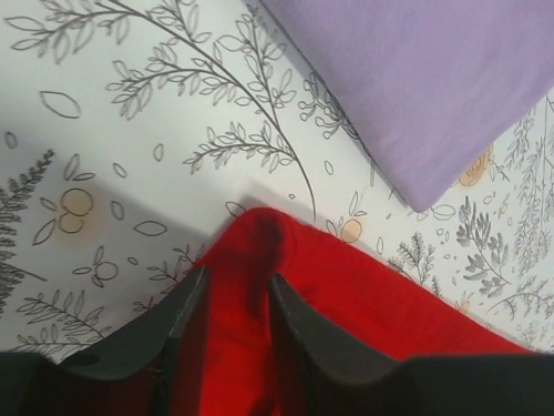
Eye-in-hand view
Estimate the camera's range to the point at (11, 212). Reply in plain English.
The point at (11, 212) sits 0.108 m from the camera.

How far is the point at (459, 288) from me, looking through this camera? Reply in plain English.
Seen from the camera, the point at (459, 288) lies at a depth of 0.272 m.

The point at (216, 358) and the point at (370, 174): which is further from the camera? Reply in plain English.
Between the point at (370, 174) and the point at (216, 358), the one that lies farther from the camera is the point at (370, 174).

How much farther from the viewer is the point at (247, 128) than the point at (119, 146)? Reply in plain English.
Seen from the camera, the point at (247, 128) lies further off than the point at (119, 146) by about 0.024 m.

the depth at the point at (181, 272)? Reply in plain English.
Seen from the camera, the point at (181, 272) lies at a depth of 0.146 m.

